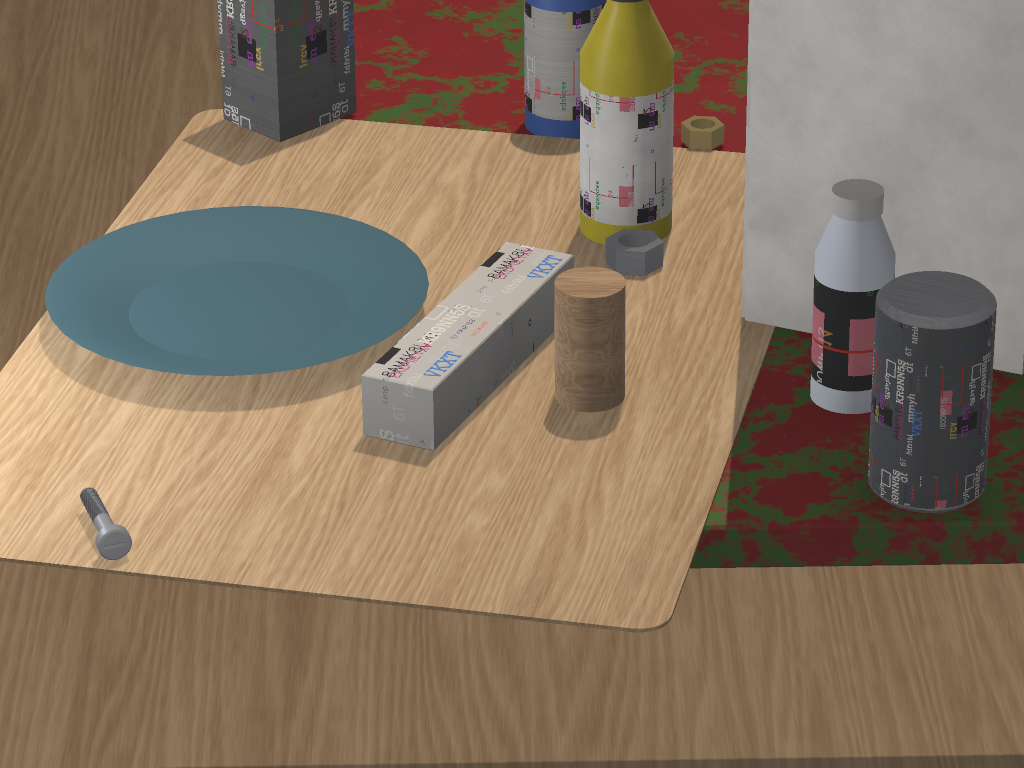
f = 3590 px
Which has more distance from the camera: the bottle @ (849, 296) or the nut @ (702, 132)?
Given the nut @ (702, 132) and the bottle @ (849, 296), the farther one from the lens is the nut.

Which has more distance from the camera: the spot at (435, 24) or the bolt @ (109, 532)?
Given the bolt @ (109, 532) and the spot at (435, 24), the farther one from the lens is the spot at (435, 24).

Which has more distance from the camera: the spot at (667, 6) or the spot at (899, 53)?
Given the spot at (899, 53) and the spot at (667, 6), the farther one from the lens is the spot at (667, 6).

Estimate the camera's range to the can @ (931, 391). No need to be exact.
From the viewpoint of this photo, the can @ (931, 391) is 6 feet away.

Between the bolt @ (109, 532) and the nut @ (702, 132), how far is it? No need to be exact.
The nut @ (702, 132) and the bolt @ (109, 532) sit about 2 feet from each other.

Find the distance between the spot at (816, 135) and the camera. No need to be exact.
Looking through the camera, the spot at (816, 135) is about 7 feet away.

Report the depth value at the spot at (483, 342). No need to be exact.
The spot at (483, 342) lies at roughly 7 feet from the camera.

